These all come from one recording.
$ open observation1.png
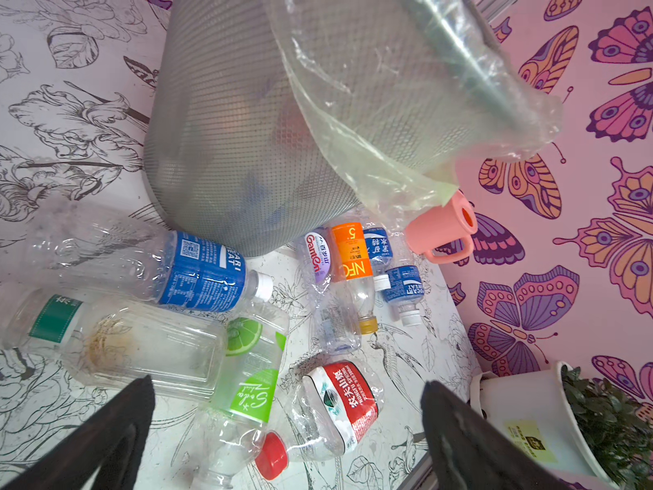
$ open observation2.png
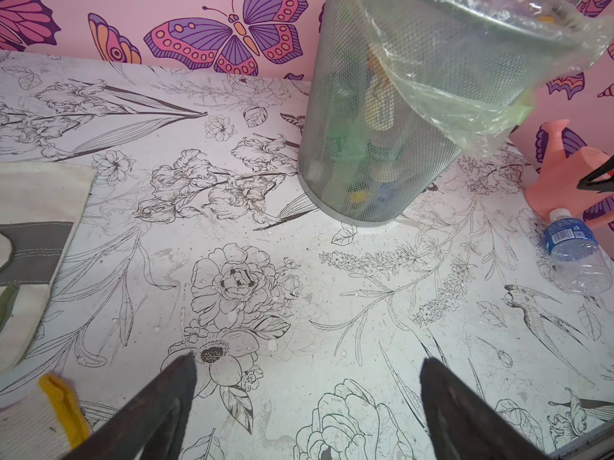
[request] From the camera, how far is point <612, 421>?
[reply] 35.0 cm
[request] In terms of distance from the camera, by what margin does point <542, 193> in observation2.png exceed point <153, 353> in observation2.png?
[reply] 26.5 cm
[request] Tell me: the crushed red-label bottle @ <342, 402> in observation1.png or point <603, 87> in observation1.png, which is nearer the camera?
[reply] The crushed red-label bottle @ <342, 402> in observation1.png
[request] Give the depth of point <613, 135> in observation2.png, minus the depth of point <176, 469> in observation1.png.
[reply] 32.3 cm
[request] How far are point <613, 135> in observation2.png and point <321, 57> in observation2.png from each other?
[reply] 68.9 cm
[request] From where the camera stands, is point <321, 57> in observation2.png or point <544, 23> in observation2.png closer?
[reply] Point <544, 23> in observation2.png
